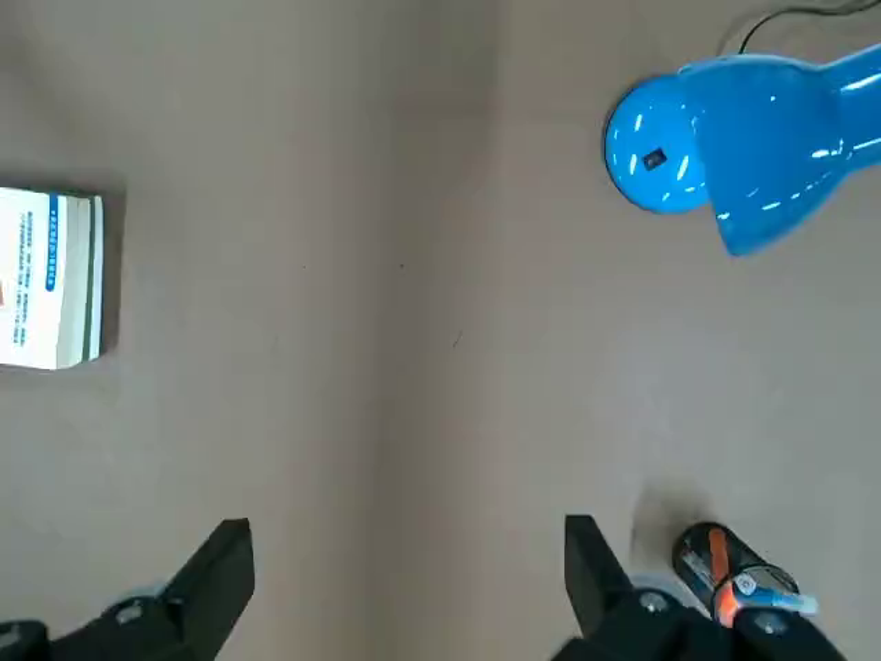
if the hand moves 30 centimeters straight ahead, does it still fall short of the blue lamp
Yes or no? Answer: no
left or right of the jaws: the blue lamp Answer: right
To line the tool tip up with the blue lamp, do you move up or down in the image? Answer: up
